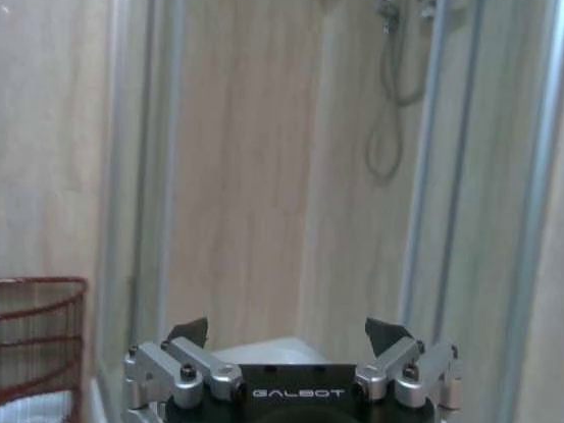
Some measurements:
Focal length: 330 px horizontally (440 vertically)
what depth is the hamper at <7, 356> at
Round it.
92 centimeters

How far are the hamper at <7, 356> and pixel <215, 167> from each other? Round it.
77 centimeters

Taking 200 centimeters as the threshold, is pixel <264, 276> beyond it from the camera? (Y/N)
N

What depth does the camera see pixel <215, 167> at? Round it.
125 centimeters

